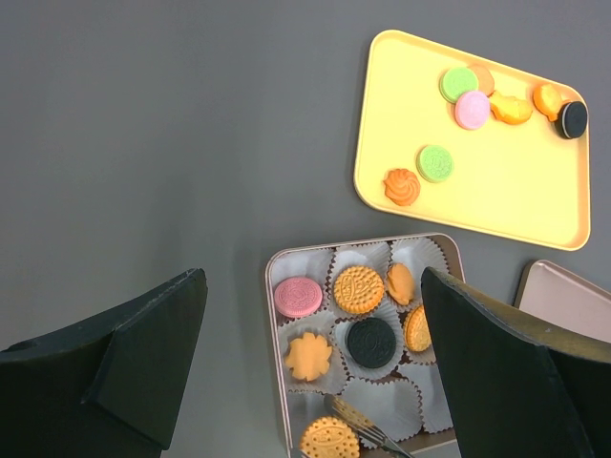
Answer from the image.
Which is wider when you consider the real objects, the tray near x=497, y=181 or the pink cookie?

The tray.

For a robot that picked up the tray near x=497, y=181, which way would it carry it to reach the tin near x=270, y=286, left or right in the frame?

Left.

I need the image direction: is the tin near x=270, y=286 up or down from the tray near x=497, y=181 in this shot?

Down.

